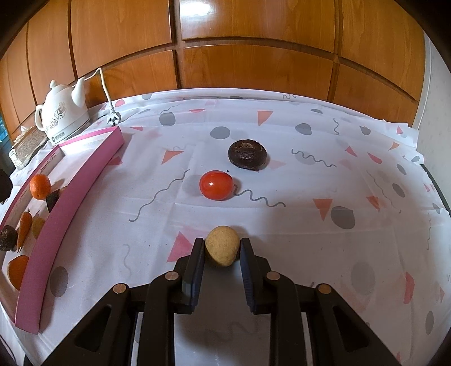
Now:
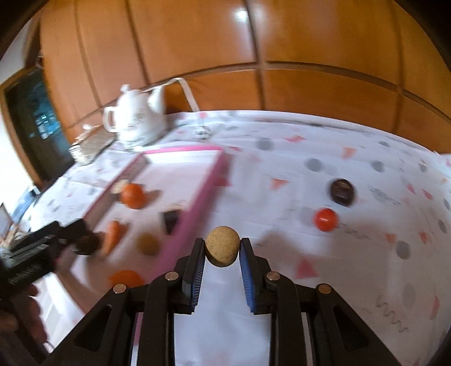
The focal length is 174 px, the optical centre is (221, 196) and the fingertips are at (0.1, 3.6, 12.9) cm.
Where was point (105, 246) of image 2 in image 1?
[18, 238]
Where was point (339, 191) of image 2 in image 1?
[240, 152]
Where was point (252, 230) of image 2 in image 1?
[129, 205]
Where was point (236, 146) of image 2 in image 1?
[138, 126]
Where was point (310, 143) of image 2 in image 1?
[220, 111]
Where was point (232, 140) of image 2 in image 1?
[136, 121]
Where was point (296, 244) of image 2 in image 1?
[174, 217]
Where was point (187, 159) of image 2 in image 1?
[90, 145]
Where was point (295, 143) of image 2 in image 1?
[202, 114]
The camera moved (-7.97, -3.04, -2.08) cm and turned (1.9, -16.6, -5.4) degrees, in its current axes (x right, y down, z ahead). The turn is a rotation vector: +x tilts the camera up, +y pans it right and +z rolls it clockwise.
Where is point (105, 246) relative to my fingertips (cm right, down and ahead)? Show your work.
In image 1: (18, 238)
Lens distortion: noticeable, but triangulation still works here
Corrected for the turn = (18, 238) rotated by (-1.9, 16.6, 5.4) degrees = (106, 221)
Shift in y = 221 − 246 = -25 px
Pixels from centre = 221 − 196 = 25 px
Depth = (focal length × move down − pixels from centre × move ahead) ÷ shift = (174 × (-3.04) − 25 × (-2.08)) ÷ (-25) = (-528.96 − (-52)) ÷ (-25) = -476.96 ÷ (-25) = 19.1 cm
Right of the camera ≈ -15.9 cm
Down from the camera ≈ 6.8 cm
Offset = (right, down, depth) − fingertips = (-15.9, 6.8, 19.1) − (0.1, 3.6, 12.9) = (-16.0, 3.2, 6.2) cm
Would closing now pinch that exact spot? no
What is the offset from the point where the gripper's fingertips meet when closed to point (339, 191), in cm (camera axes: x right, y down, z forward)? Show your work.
In image 1: (240, 152)
Lens distortion: too large to triangulate
Estimated depth ≈ 19.1 cm
Right of the camera ≈ 15.6 cm
Down from the camera ≈ -0.6 cm
Offset = (right, down, depth) − fingertips = (15.6, -0.6, 19.1) − (0.1, 3.6, 12.9) = (15.5, -4.2, 6.2) cm
Would closing now pinch that exact spot? no
